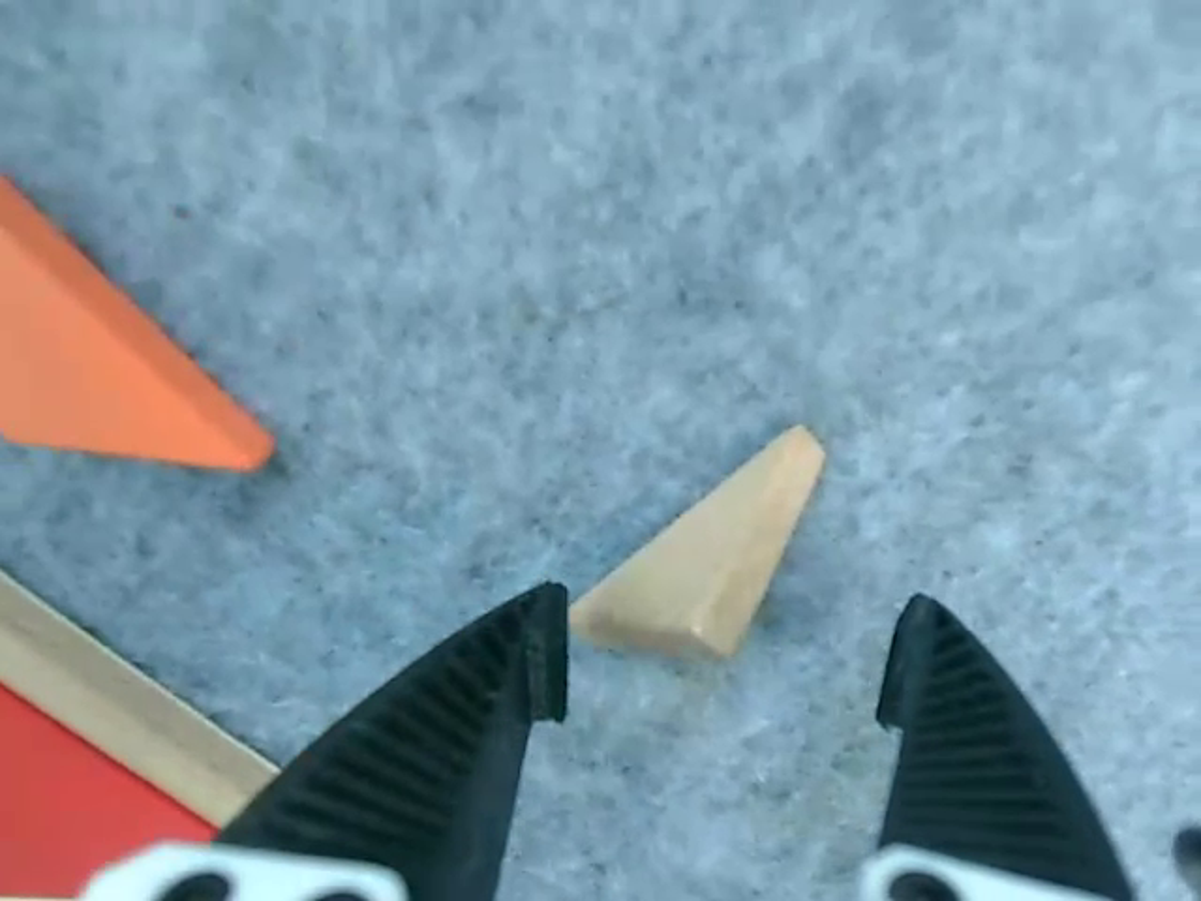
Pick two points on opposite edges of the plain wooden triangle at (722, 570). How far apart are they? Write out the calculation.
Physical size ≈ 1.7 cm
Opposite edges: (679, 517), (755, 611)
Size in pixels = sqrt((755 - 679)^2 + (611 - 517)^2) = 121 px
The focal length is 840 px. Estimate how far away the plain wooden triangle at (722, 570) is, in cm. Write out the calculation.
Depth = focal length * physical size / size in pixels = 840 * 1.7 / 121 = 11.8 cm
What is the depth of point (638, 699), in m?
0.141
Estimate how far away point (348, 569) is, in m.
0.133
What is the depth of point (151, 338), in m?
0.114
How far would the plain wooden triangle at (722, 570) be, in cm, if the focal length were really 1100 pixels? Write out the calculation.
Depth = focal length * physical size / size in pixels = 1100 * 1.7 / 121 = 15.5 cm
